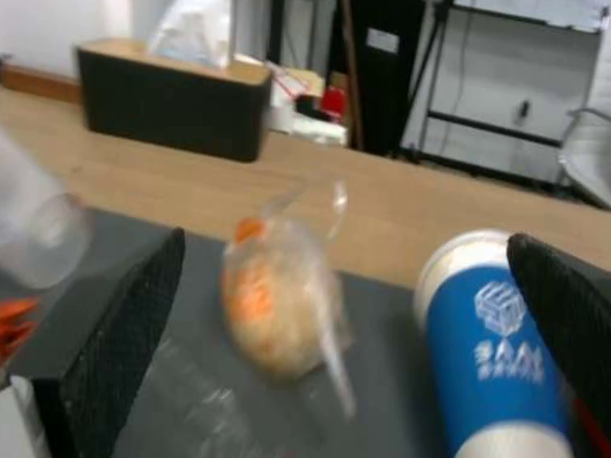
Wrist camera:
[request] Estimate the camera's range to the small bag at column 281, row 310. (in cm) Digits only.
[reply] 25.3
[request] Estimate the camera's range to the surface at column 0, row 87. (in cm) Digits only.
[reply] 56.7
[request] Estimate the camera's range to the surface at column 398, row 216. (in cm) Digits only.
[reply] 45.8
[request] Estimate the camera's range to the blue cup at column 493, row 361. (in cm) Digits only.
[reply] 21.6
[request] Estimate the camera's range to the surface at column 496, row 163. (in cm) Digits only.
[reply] 253.8
